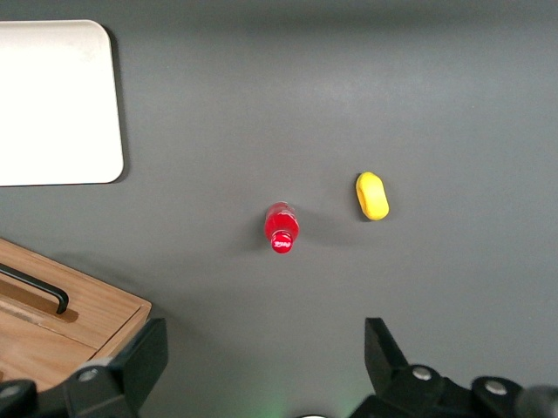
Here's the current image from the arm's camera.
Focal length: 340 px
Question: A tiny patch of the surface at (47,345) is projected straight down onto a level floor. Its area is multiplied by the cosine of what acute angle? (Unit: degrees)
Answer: Roughly 47°.

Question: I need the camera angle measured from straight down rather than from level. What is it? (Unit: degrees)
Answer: Roughly 10°.

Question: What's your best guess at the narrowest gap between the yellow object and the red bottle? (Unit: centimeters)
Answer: Roughly 11.7 cm.

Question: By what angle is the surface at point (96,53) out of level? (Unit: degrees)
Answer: Roughly 0°.

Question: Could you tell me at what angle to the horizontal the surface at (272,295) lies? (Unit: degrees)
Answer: Roughly 0°.

